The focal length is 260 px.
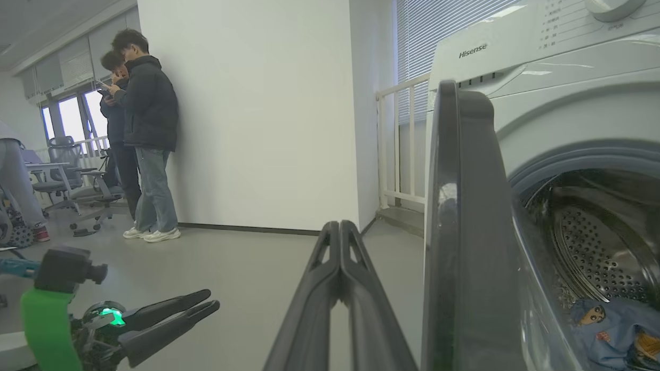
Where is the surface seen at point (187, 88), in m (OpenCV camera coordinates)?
(-1.053, -0.725, 1.919)

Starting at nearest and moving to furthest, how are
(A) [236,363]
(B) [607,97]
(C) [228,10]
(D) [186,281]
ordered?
1. (B) [607,97]
2. (A) [236,363]
3. (D) [186,281]
4. (C) [228,10]

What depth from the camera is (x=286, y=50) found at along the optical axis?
1572 mm

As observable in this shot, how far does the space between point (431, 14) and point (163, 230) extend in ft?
7.612

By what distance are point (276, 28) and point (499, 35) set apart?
1.513 metres

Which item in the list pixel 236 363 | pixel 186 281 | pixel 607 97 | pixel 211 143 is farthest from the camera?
pixel 211 143

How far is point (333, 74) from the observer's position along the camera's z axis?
1.497 meters

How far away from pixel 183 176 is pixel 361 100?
61.54 inches

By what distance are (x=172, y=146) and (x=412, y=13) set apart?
6.271ft

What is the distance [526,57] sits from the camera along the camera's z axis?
0.337 meters

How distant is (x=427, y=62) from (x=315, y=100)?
0.711 metres

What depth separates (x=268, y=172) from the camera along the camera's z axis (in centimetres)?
183.0

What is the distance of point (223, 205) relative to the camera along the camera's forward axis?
2041mm

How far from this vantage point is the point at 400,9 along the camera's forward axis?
168.5 cm

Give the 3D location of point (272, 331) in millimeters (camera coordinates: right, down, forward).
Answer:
(-195, 497, 879)

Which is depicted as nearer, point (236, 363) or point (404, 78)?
point (236, 363)

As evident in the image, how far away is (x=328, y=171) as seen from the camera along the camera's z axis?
1.657 m

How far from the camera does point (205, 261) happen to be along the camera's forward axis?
1.479 meters

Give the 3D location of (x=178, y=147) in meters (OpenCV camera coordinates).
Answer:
(-1.211, -0.302, 2.075)

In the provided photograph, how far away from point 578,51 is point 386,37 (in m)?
1.701

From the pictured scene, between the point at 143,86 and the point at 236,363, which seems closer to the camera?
the point at 236,363

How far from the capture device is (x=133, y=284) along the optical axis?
125.5cm

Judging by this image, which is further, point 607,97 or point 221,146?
point 221,146
